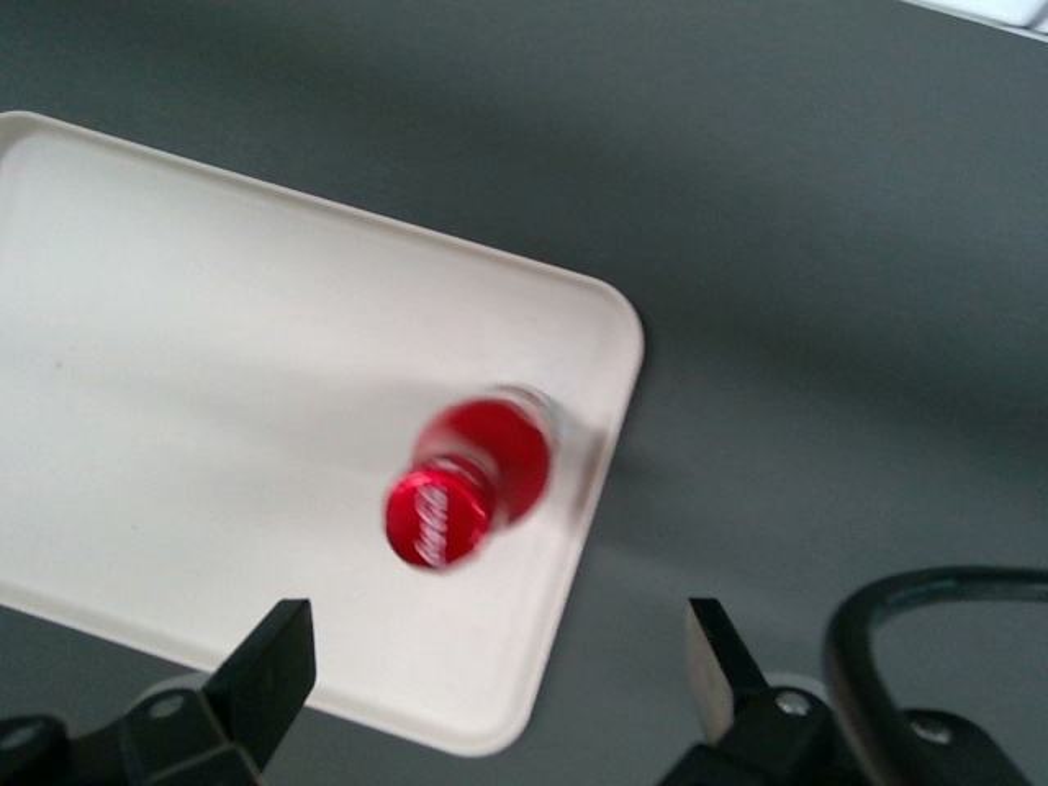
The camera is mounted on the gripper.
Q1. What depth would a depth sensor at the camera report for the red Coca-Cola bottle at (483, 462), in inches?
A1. 8.8

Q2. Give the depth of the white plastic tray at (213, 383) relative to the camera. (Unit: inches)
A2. 13.9

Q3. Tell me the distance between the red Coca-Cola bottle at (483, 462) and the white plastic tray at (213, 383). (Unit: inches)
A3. 8.3

